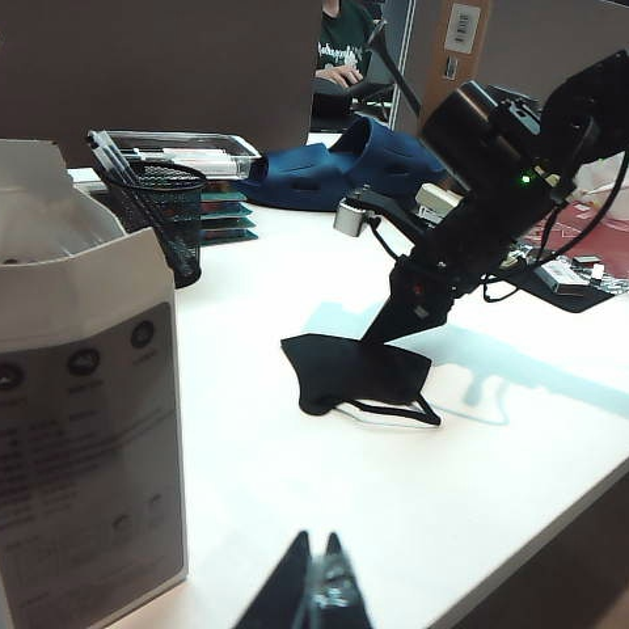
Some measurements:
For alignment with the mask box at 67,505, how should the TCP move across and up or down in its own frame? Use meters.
0.108 m left, 0.093 m down.
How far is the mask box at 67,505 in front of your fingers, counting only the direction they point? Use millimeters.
98 mm.
